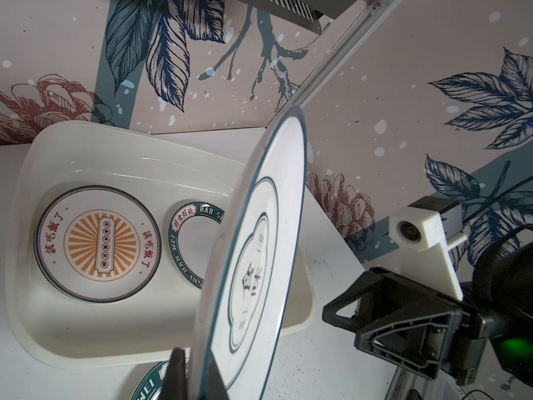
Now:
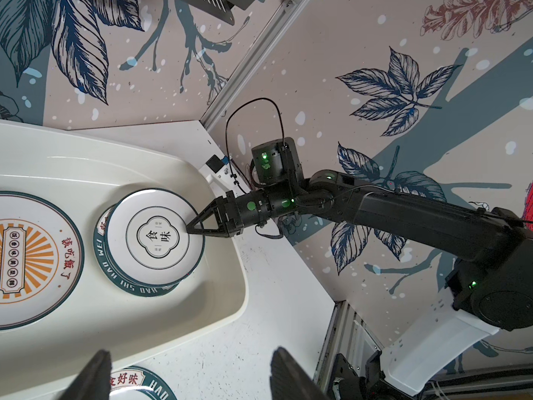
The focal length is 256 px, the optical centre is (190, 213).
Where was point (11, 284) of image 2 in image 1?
[104, 265]
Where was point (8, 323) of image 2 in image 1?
[101, 298]
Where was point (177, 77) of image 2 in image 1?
[249, 85]
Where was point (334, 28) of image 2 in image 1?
[430, 29]
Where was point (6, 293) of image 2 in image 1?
[100, 272]
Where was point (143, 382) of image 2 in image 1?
hidden
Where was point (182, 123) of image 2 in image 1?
[248, 129]
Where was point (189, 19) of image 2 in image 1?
[268, 30]
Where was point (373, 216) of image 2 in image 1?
moved
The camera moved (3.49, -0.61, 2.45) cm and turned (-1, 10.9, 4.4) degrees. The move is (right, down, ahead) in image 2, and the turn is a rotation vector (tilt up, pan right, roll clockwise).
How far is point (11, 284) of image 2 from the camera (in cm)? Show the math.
In image 1: (104, 265)
Lens distortion: small
With the camera's turn undone = (104, 265) rotated by (1, -10.9, -4.4) degrees = (50, 274)
Parallax in x = 50 - 11 = 39 px
Pixels from centre = 50 - 190 = -140 px
Depth = (focal length * move right - pixels from centre * move ahead) / parallax = (256 * 3.49 - (-140) * 2.45) / 39 = (893.44 - (-343)) / 39 = 1236.44 / 39 = 31.7 cm
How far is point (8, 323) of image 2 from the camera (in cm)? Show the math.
In image 1: (101, 298)
Lens distortion: small, but non-square pixels can throw off triangulation
Depth: about 29.5 cm
